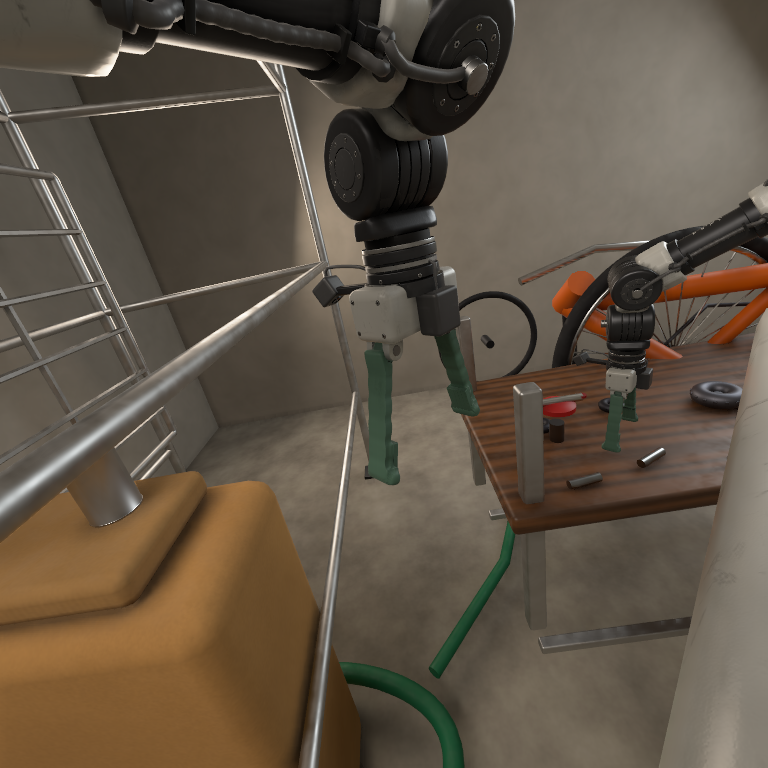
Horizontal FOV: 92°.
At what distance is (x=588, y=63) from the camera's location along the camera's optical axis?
7.640 feet

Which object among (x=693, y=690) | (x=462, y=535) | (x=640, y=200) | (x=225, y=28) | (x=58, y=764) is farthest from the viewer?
(x=640, y=200)

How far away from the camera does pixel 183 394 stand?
2.878 m

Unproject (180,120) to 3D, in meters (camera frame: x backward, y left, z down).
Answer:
(-2.408, 1.326, -1.717)

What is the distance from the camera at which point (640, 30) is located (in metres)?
2.269

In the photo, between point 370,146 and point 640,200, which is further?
point 640,200

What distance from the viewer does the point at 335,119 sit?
0.262 metres

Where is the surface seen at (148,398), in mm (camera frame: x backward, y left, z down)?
(-384, 245, 15)

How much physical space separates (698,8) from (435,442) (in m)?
3.089

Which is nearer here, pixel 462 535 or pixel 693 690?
pixel 693 690

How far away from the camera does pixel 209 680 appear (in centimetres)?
51.2

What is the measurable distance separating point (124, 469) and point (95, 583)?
0.184 m

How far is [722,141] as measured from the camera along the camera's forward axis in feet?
8.230

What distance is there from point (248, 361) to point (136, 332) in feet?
2.663

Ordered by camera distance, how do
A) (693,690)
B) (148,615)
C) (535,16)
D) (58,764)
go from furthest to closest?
(535,16), (58,764), (148,615), (693,690)

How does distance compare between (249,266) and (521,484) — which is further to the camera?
(249,266)

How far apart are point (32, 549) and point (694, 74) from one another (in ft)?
12.544

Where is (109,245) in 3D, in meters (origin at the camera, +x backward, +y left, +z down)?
(-2.375, 1.764, -0.890)

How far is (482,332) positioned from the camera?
9.863 ft

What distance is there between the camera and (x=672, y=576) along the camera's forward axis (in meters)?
1.368

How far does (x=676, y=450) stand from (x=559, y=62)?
2.659 m

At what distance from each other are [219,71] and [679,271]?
288.4cm

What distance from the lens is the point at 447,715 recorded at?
103.2 centimetres
